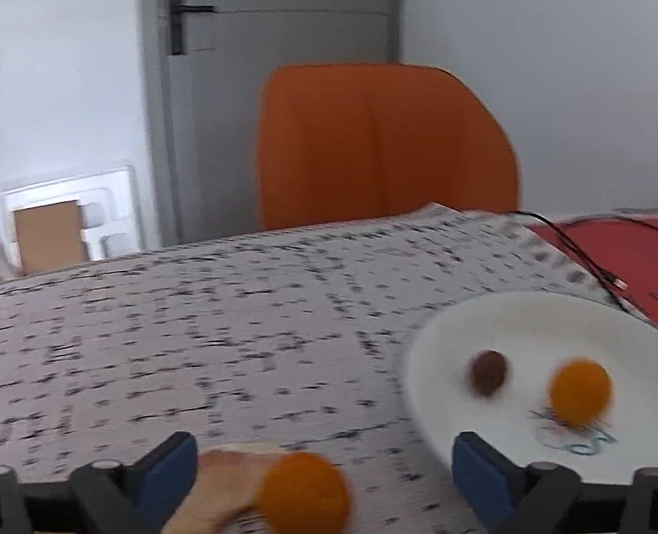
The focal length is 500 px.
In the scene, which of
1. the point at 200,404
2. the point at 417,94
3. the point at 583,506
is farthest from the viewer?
the point at 417,94

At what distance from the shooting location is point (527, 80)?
3.626 ft

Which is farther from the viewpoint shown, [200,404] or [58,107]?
[58,107]

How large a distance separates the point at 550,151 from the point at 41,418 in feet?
3.74

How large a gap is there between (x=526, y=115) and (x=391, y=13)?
733 millimetres

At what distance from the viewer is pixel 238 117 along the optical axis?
5.139 feet

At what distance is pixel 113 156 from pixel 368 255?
1.32 m

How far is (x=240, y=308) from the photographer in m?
0.37

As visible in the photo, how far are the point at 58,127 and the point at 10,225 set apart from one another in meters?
0.36

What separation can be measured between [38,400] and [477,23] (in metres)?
1.37

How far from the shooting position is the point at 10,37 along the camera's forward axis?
119.9 centimetres

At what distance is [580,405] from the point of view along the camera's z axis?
24.5cm

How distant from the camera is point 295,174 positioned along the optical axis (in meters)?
0.67

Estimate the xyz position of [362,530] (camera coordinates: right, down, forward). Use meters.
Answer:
(0.015, 0.117, 0.202)

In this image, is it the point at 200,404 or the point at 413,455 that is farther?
the point at 200,404

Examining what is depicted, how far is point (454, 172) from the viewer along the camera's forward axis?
0.83m

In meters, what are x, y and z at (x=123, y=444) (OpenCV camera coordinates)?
(-0.111, 0.093, 0.239)

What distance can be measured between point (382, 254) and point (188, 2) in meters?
1.31

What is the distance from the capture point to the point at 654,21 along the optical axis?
2.341 feet

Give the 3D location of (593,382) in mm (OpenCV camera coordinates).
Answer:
(148, 61, 246)

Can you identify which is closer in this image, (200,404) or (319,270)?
(200,404)

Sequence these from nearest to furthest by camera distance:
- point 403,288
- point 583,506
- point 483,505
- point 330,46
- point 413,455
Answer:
1. point 583,506
2. point 483,505
3. point 413,455
4. point 403,288
5. point 330,46

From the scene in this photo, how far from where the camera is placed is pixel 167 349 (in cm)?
31.8
